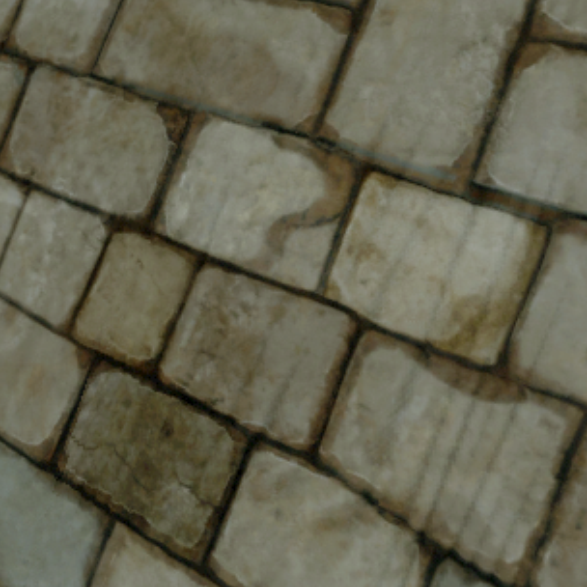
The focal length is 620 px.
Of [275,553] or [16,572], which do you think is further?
[16,572]

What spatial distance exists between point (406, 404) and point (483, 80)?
76 centimetres

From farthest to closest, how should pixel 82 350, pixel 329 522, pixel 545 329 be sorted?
1. pixel 82 350
2. pixel 329 522
3. pixel 545 329

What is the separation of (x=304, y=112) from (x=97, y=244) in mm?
685

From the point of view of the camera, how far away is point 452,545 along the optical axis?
1.45 meters

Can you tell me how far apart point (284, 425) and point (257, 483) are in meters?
0.15

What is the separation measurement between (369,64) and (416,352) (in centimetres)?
70

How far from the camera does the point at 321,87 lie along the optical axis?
1545mm

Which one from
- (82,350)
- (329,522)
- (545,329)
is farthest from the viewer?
(82,350)

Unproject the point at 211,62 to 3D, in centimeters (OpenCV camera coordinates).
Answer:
(-23, -64, 162)

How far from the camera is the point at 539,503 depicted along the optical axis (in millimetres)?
1404

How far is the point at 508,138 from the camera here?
1.44 m

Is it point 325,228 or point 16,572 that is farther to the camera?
point 16,572

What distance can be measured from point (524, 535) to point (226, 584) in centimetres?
66

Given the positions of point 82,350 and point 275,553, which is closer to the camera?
point 275,553

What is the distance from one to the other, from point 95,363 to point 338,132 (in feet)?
2.95

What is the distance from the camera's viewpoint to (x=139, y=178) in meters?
1.67

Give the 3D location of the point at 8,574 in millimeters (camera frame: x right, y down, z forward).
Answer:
(-788, 757, 1720)

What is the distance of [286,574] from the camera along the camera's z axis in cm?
153

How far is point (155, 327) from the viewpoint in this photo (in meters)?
1.64

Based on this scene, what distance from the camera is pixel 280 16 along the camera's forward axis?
1.57 m

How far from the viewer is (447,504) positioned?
4.73 ft

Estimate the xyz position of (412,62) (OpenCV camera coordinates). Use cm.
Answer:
(28, -56, 149)
